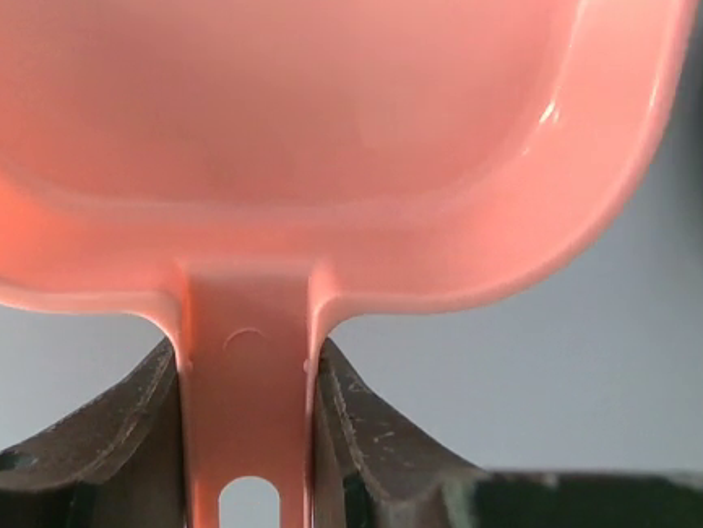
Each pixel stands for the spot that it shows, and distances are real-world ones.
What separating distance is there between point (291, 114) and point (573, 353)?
0.799 feet

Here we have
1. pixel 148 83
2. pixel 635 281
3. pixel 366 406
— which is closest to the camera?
pixel 366 406

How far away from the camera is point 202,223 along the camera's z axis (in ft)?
0.42

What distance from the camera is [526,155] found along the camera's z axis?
0.13 m

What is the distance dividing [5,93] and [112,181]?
1.03 inches

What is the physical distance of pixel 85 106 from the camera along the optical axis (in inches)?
4.76

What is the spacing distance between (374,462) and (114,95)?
0.09 meters

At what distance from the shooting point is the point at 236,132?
0.418 ft

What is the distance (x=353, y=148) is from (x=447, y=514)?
101 mm

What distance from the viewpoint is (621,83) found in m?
0.11

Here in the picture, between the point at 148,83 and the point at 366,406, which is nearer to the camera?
the point at 366,406

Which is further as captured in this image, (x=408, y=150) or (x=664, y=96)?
(x=408, y=150)

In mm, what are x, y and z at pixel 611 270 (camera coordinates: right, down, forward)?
(121, 3, 311)

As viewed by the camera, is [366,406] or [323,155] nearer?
[366,406]

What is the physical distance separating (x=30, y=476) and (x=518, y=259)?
83 millimetres

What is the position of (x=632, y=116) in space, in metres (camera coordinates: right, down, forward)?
(0.046, -0.024, 0.109)

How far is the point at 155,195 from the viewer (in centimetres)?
12.8

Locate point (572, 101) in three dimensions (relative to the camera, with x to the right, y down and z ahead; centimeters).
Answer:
(4.1, -3.0, 12.4)

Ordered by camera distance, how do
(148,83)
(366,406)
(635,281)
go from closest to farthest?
1. (366,406)
2. (148,83)
3. (635,281)

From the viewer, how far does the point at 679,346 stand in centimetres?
34.6

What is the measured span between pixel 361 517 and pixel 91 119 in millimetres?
97

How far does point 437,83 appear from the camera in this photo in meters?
0.13

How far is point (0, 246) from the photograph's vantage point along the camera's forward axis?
4.26 inches
